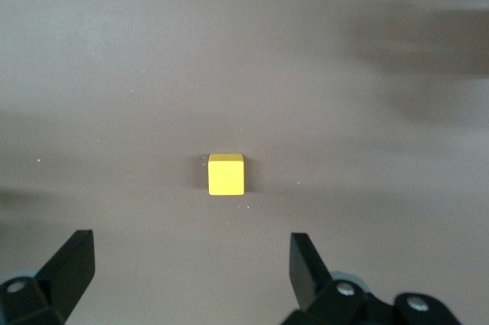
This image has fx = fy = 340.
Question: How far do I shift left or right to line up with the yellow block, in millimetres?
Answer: Best guess: 26 mm to the right.

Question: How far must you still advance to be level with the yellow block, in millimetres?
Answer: About 302 mm.

